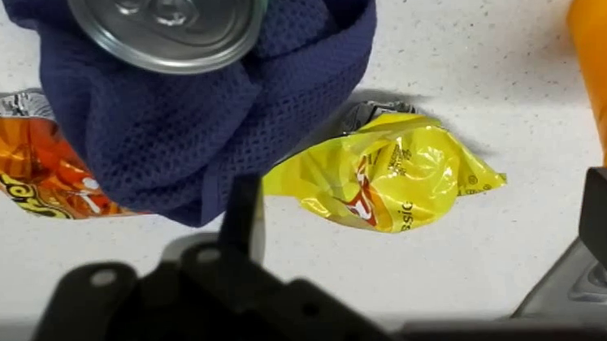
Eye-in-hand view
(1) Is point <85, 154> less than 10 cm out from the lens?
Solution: no
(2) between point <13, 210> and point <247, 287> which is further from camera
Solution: point <13, 210>
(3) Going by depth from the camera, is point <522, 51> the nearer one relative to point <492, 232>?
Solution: yes
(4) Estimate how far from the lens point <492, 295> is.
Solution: roughly 61.3 cm
